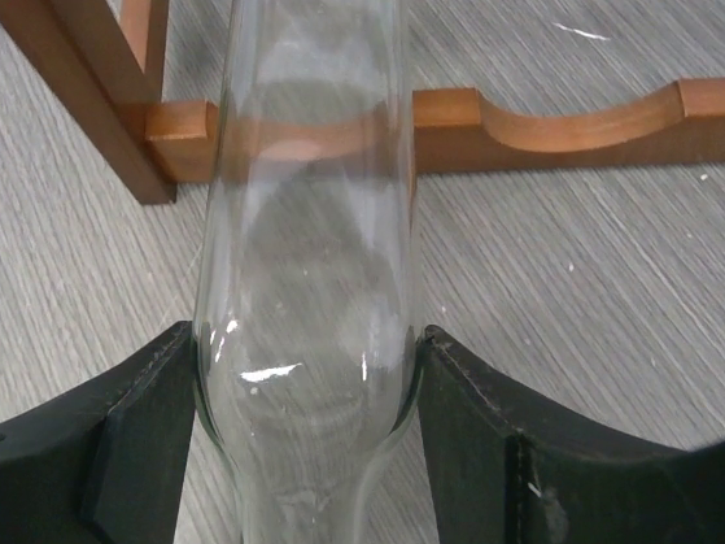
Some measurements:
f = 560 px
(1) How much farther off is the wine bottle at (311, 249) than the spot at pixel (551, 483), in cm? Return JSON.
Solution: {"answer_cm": 8.6}
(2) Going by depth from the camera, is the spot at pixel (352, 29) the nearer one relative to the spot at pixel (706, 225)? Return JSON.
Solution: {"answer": true}
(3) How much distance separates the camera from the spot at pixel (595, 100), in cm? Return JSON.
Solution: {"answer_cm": 25.0}
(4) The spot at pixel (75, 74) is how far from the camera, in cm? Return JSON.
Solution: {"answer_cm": 14.8}
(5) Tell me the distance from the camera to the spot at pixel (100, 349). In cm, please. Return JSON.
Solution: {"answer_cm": 20.7}
